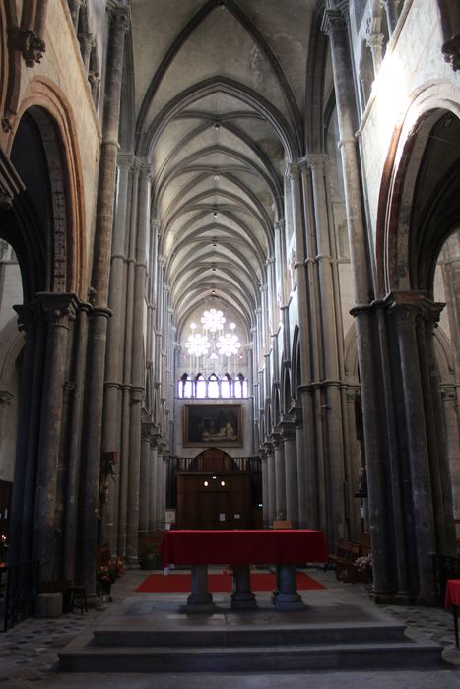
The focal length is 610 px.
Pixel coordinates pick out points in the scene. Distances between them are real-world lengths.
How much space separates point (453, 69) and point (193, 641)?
807 cm

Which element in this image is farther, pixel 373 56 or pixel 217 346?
pixel 217 346

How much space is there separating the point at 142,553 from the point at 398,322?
11797mm

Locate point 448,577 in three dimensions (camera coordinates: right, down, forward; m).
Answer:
(3.66, 3.90, 10.25)

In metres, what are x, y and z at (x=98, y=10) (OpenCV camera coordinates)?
(-3.07, -7.78, 14.23)

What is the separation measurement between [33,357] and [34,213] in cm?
310

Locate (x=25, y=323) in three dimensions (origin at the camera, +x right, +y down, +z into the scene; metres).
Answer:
(-3.94, -0.41, 11.76)

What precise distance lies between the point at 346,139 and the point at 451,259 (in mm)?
9406

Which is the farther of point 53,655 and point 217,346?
point 217,346

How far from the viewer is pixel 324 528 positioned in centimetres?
1836

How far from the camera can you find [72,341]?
11805 mm

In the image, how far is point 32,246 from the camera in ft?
41.1

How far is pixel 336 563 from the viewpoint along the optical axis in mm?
15578

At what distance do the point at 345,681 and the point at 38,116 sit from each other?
943 cm

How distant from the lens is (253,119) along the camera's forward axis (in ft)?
87.1

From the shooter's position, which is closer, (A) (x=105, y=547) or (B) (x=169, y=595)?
(B) (x=169, y=595)

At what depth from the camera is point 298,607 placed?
361 inches

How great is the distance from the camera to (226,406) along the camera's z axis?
4522cm

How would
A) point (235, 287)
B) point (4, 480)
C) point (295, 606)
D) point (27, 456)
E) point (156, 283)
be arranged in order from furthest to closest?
point (235, 287) > point (156, 283) > point (4, 480) > point (27, 456) > point (295, 606)

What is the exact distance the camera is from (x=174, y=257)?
38000mm

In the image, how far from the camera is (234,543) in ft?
29.9

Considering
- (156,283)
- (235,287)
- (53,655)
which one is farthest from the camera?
(235,287)

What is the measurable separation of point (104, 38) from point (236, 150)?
46.7 ft
